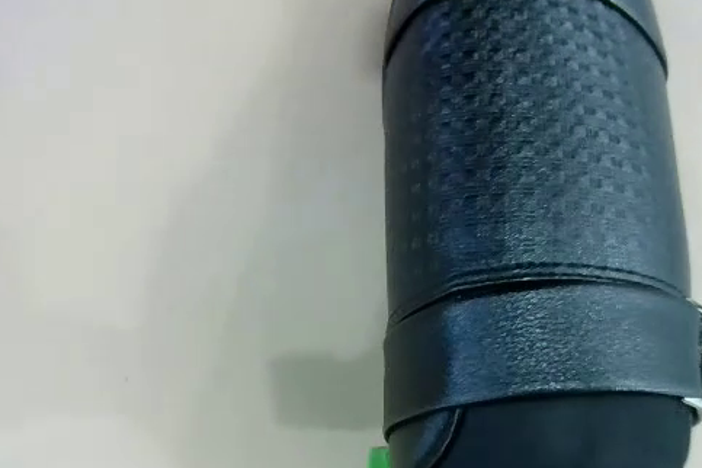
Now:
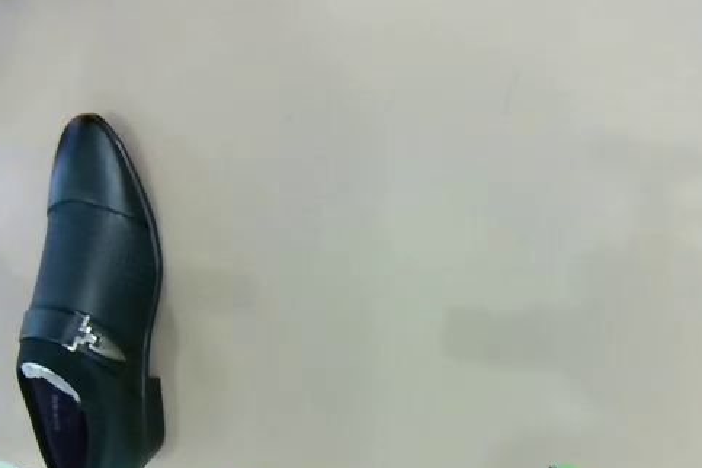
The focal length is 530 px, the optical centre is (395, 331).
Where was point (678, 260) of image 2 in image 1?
out of view
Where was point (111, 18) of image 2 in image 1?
out of view
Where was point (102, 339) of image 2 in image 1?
out of view
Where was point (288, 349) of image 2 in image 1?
out of view
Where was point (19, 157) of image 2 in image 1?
out of view
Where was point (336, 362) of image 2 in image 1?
out of view
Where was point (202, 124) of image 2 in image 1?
out of view
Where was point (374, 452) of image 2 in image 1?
out of view
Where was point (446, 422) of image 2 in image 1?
out of view
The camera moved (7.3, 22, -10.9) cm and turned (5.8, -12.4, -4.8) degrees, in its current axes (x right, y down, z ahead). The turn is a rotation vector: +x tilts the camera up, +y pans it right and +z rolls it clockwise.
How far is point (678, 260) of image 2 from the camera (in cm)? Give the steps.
Same point in image 1: out of view, so can't triangulate
Estimated depth ≈ 28.8 cm
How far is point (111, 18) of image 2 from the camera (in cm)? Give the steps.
Same point in image 1: out of view, so can't triangulate
Estimated depth ≈ 31.2 cm
